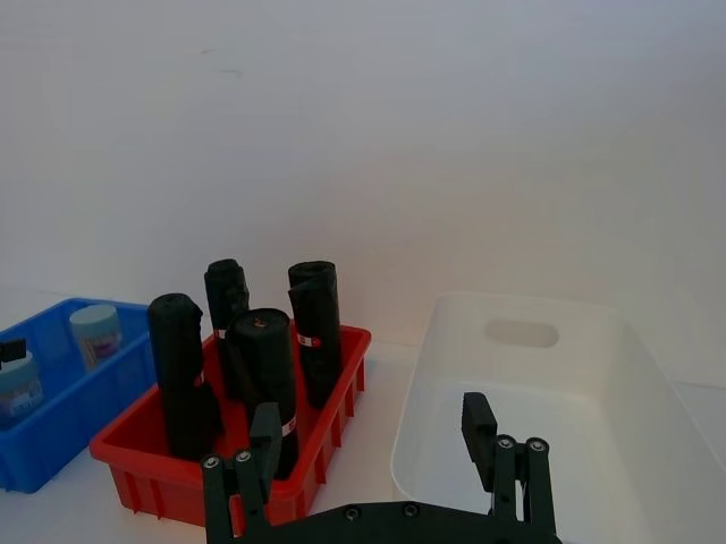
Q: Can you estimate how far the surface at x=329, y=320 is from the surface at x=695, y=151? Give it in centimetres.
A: 40.0 centimetres
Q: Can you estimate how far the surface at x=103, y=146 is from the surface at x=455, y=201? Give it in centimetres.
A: 50.0 centimetres
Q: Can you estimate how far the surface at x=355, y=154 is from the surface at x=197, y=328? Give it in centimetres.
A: 28.1 centimetres
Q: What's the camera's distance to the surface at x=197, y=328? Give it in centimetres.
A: 37.8 centimetres
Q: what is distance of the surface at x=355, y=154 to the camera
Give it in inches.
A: 21.2 inches
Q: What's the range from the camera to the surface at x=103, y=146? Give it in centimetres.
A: 63.3 centimetres
